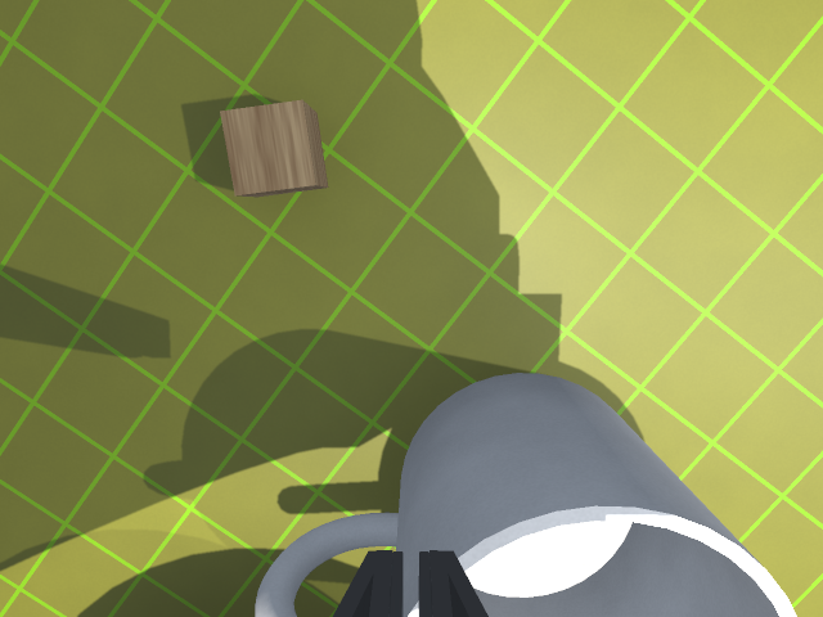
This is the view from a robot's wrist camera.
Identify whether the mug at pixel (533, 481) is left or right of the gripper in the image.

right

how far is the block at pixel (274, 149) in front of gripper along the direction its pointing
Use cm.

7.8 cm

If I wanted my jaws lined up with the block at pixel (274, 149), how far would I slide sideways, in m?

left: 0.038 m

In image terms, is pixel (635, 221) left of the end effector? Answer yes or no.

no

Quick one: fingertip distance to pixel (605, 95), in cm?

15.2 cm

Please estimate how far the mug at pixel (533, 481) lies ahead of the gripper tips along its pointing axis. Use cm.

2.8 cm

